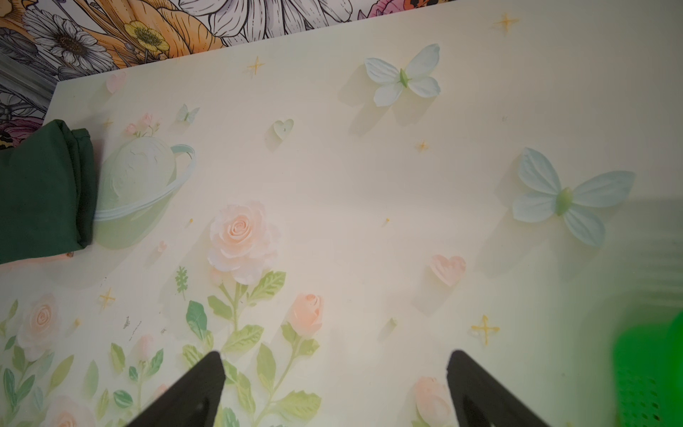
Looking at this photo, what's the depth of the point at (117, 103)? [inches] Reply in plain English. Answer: Around 18.5 in.
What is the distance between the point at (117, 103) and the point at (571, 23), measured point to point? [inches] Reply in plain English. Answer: That's roughly 29.6 in.
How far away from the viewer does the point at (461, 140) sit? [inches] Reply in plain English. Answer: Looks like 11.9 in.
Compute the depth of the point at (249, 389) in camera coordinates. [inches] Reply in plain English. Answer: I'd say 11.6 in.
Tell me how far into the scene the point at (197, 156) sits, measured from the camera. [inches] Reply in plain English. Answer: 15.5 in from the camera.
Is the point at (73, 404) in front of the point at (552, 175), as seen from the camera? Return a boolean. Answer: False
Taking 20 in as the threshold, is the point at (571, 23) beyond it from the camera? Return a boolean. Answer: False
